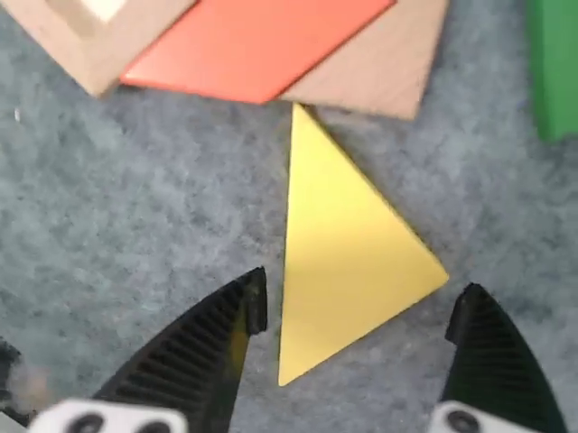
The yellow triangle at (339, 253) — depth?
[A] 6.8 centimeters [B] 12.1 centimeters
[B] 12.1 centimeters
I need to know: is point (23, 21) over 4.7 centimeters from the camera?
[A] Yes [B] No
[A] Yes
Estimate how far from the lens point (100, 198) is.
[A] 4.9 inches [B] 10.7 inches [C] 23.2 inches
[A] 4.9 inches
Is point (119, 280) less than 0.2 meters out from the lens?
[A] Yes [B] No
[A] Yes
